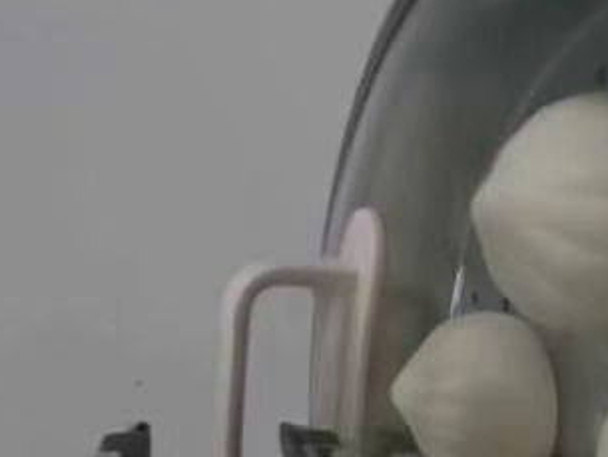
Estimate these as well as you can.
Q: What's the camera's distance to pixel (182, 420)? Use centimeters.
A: Pixel (182, 420) appears at a camera distance of 50.5 cm.
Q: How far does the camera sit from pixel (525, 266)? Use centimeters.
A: In camera coordinates, pixel (525, 266) has a depth of 22.4 cm.
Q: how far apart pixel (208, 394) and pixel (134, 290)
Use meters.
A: A string stretched from pixel (208, 394) to pixel (134, 290) would measure 0.102 m.
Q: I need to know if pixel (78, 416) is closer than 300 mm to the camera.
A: No
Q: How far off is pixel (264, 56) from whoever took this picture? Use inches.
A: In camera coordinates, pixel (264, 56) has a depth of 20.7 in.
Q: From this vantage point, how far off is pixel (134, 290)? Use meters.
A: The range from the camera to pixel (134, 290) is 0.500 m.
